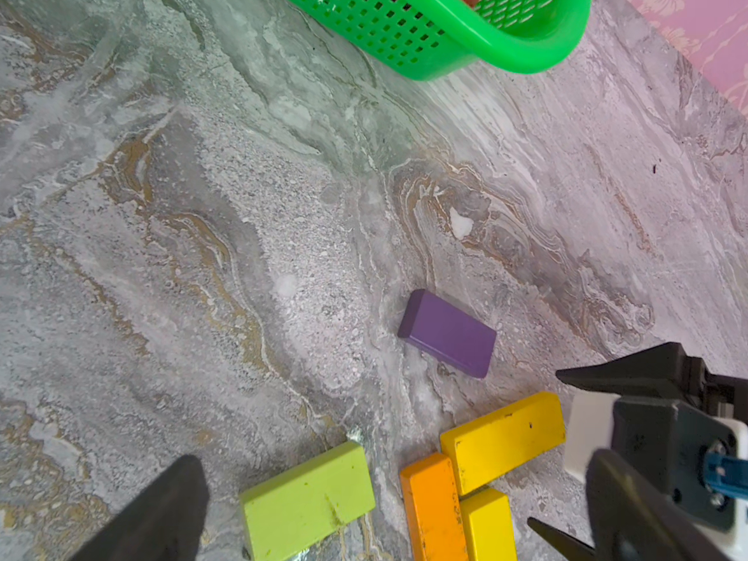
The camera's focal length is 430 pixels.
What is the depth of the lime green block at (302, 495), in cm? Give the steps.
True span: about 3.4 cm
Edge pixels: (289, 468), (324, 537)
Apparent span = sqrt((324 - 289)^2 + (537 - 468)^2) = 77 px
Depth = focal length * true span / apparent span = 430 * 3.4 / 77 = 19.0 cm
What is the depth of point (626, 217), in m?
0.390
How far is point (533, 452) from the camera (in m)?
0.273
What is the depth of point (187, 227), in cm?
20.9
